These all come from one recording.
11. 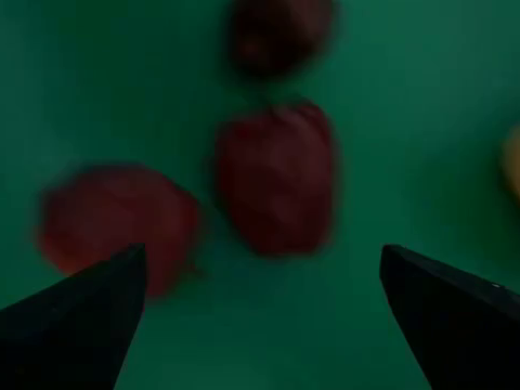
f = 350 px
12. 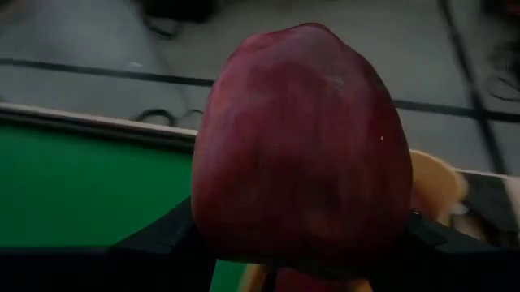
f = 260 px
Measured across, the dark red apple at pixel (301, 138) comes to 6.0 cm.
